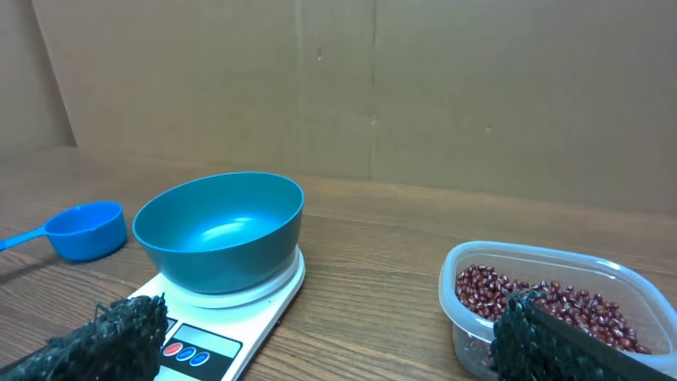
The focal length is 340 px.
**Would the part of the white square scale @ [219, 328] survive a crop that discards the left half of the image? Answer in JSON.**
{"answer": "no"}

**Turning the camera which way, right or left, would fail to move the white square scale @ [219, 328] toward the centre of the frame? Answer in JSON.**
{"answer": "right"}

**Pulling the bowl @ [215, 229] to centre it in the picture: is the leading edge its right or left side? Answer in JSON.**
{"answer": "right"}

**Turning the picture 90 degrees anticlockwise into portrait, which half would hold the bowl @ [215, 229], the bottom or top? Answer in JSON.**
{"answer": "bottom"}

